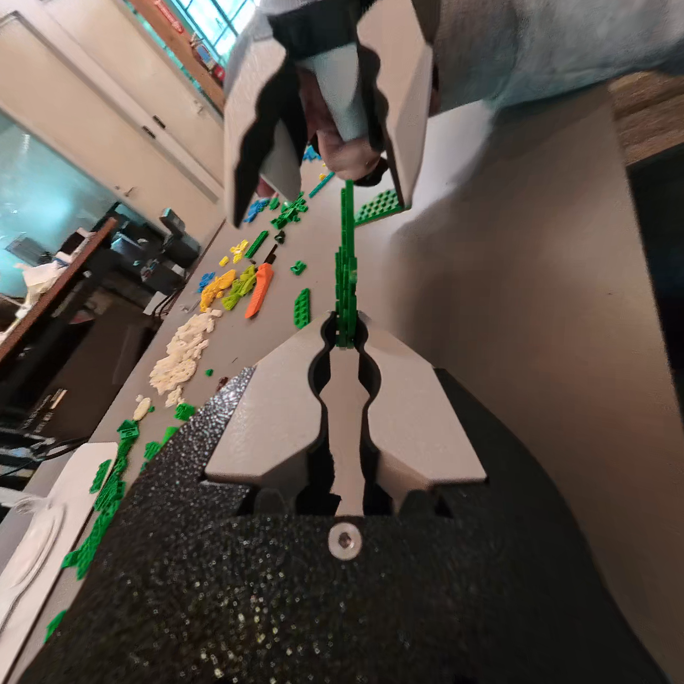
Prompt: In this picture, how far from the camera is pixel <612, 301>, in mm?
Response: 120 mm

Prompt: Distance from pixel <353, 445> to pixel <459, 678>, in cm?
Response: 12.3 cm

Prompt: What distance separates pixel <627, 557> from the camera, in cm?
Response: 8.5 cm

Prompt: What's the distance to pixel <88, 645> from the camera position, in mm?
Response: 40 mm

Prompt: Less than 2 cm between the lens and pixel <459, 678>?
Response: nope

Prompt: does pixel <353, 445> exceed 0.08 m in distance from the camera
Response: yep

